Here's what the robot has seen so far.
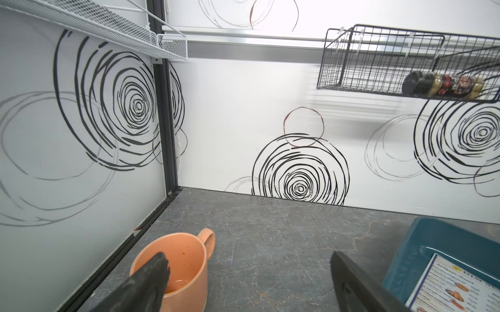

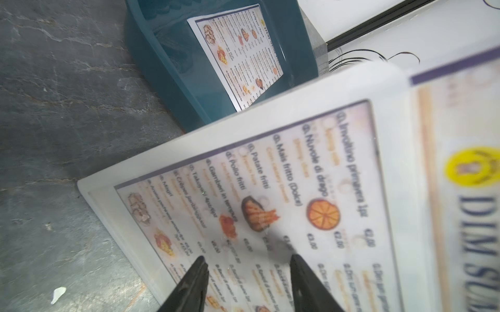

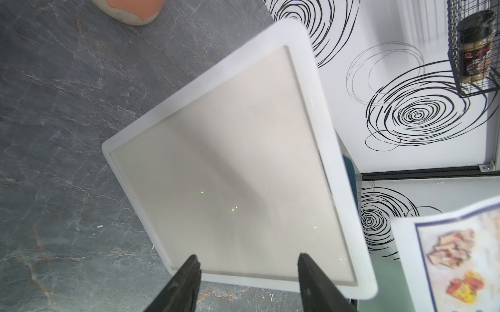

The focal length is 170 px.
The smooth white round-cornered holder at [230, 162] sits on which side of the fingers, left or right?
left
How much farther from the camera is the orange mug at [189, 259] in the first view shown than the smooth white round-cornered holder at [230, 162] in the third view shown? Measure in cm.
13.5
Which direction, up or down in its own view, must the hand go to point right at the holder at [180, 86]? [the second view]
up
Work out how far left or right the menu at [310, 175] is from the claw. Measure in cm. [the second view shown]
2.7 to the right
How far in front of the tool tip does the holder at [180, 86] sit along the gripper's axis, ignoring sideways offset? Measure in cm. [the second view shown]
9.8
